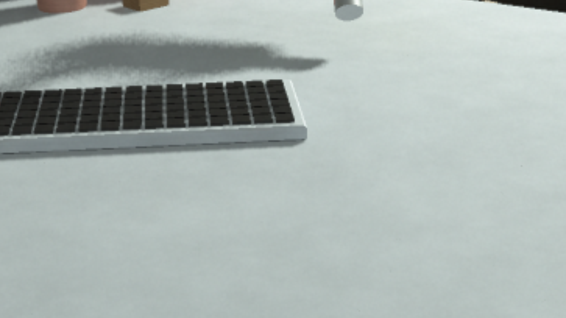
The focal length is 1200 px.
Prompt: Does the camera see the keyboard @ 99,119 from a shorter distance than the spot at pixel 432,10? Reply YES or NO.
Response: YES

Prompt: Does the camera see the spot at pixel 97,128 from a shorter distance than the spot at pixel 211,223? Reply YES or NO.
Response: NO

Prompt: Does the camera see the spot at pixel 11,103 from a shorter distance than the spot at pixel 312,53? Reply YES or NO.
Response: YES

